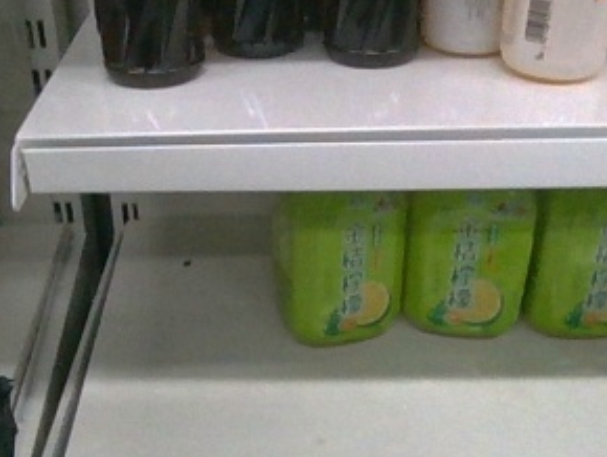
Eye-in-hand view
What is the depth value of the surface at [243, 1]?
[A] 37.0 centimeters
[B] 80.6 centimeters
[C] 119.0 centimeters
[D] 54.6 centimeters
[D]
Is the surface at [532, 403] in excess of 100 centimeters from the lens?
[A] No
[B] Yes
[A]
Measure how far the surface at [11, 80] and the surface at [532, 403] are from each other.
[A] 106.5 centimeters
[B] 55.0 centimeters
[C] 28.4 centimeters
[B]
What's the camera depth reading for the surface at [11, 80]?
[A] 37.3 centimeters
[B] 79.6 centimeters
[B]
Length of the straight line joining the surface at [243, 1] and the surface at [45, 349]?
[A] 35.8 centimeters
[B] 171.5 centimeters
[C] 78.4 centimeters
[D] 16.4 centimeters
[A]
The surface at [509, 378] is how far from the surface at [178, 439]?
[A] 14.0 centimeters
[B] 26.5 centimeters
[B]
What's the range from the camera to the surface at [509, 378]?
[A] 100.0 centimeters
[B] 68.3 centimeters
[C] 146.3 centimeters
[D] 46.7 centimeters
[B]
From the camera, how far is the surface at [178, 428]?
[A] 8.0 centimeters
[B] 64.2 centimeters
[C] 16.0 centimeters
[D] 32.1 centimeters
[B]
